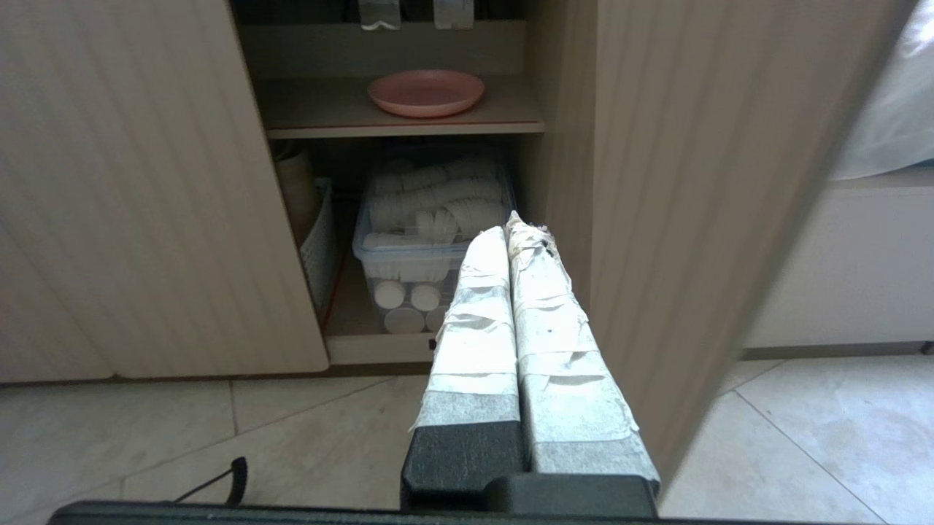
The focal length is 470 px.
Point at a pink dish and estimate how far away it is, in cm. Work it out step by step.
Location: (423, 93)
Edges: (369, 94), (482, 94)
Size in pixels = 482 - 369 = 113 px
Real size: about 19.5 cm
Depth = focal length * real size / size in pixels = 470 * 19.5 / 113 = 81.1 cm
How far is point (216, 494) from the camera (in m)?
0.776
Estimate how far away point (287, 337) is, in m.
0.863
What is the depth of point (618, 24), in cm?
43.7
